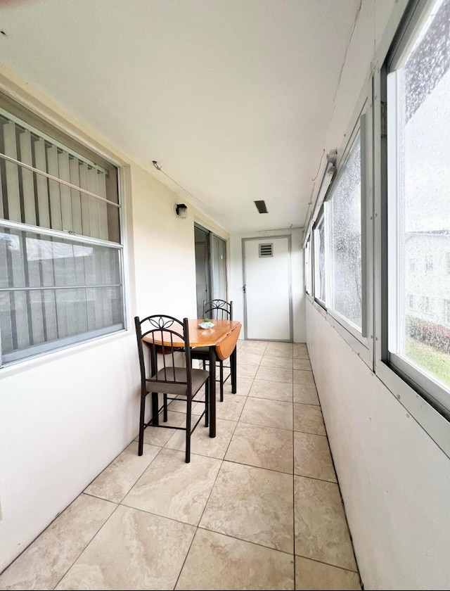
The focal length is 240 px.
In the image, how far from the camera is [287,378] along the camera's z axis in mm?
3039

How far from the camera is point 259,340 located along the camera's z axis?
197 inches

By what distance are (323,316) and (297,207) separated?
1.88 meters

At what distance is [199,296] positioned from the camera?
3643 millimetres

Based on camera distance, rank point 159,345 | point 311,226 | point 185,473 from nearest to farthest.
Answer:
point 185,473, point 159,345, point 311,226

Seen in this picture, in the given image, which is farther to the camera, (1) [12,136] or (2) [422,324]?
(1) [12,136]

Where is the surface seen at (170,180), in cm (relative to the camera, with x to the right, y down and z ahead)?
(-55, -116, 240)

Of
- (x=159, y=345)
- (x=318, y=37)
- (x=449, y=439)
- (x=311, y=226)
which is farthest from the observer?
(x=311, y=226)

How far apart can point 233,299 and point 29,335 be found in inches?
157

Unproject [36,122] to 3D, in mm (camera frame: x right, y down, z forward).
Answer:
(-1094, -1004, 1386)

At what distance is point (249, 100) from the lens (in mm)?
1410

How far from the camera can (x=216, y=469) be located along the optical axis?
1556 mm

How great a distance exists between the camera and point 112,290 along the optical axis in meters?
1.89

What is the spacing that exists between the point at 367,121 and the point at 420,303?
71 cm

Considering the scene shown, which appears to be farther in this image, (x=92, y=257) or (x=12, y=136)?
(x=92, y=257)

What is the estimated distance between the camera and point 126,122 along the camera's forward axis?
1.57 meters

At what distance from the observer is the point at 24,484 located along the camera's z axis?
3.85ft

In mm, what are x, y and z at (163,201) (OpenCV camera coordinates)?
(-638, -973, 2469)

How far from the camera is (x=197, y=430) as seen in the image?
2.01 meters

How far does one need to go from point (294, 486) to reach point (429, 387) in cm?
123

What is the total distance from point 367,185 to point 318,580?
1.05 meters

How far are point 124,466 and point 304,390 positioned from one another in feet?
6.27

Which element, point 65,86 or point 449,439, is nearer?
point 449,439
